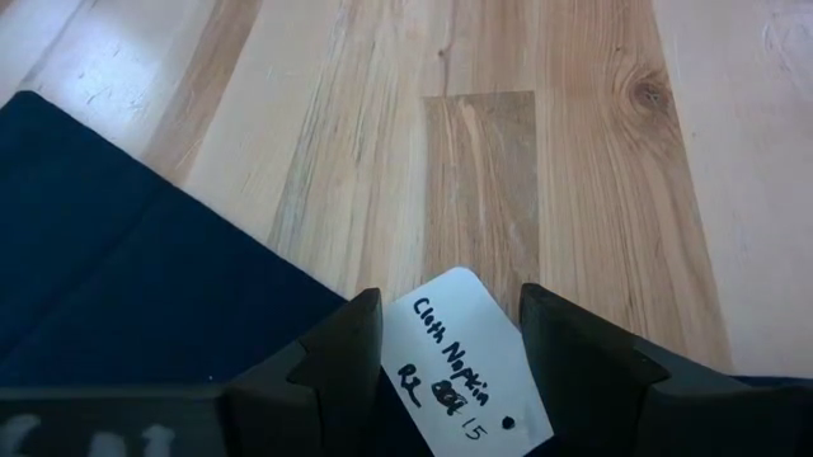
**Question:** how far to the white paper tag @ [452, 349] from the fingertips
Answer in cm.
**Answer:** 1.2 cm.

